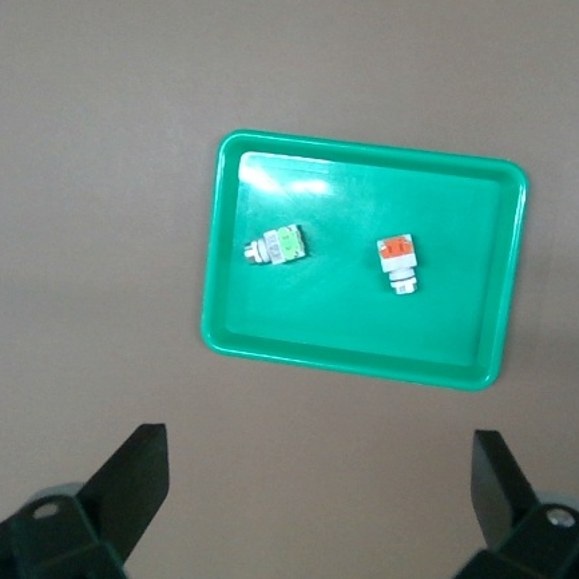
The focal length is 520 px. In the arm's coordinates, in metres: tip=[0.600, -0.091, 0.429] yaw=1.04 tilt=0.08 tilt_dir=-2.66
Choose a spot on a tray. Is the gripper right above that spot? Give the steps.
Tray: at (357, 357)
Where the gripper would land: (371, 300)
Offset right in the picture ≈ -0.017 m
Offset up in the picture ≈ -0.066 m
Picture right, in the arm's axes = (cos(yaw), sin(yaw)) = (cos(1.04), sin(1.04)) = (0.506, 0.862)
Picture up, in the arm's axes = (-sin(yaw), cos(yaw)) = (-0.862, 0.506)
Move = offset right · picture right + offset up · picture up = -0.017 · (0.506, 0.862) + (-0.066) · (-0.862, 0.506) = (0.048, -0.048) m
Target = tip + move = (0.600, -0.091) + (0.048, -0.048) = (0.648, -0.139) m
Distance to move = √(0.048² + (-0.048)²) = 0.068 m
Lined up (within 0.02 m)? 0.068 ≥ 0.02, so no
